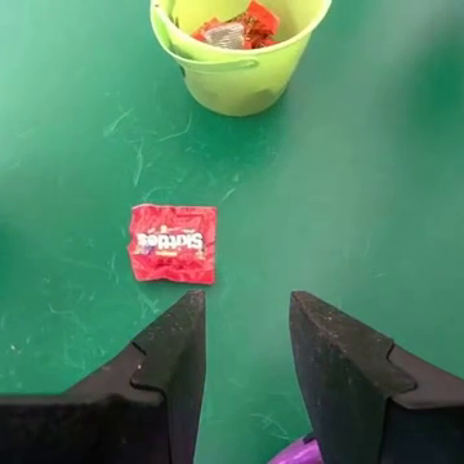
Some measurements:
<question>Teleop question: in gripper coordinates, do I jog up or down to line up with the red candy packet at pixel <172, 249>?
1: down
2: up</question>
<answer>1</answer>
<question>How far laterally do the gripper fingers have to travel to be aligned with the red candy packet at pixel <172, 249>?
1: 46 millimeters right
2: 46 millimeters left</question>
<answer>2</answer>
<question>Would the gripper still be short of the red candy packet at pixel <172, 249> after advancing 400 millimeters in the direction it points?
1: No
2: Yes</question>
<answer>1</answer>
